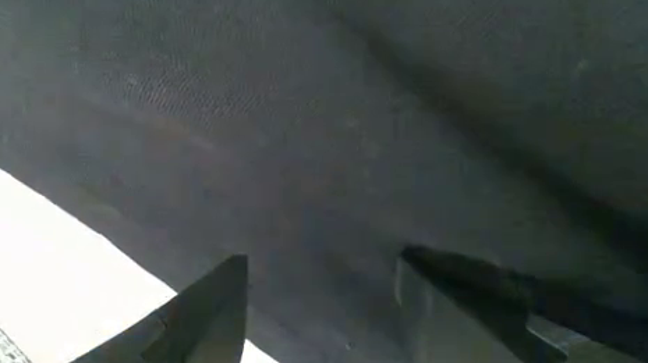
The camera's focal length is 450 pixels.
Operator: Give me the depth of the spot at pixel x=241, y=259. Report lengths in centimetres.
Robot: ~9.9 cm.
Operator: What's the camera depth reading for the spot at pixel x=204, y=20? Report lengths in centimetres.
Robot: ~10.0 cm.
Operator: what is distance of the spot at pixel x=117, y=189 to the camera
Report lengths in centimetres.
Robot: ~12.5 cm.
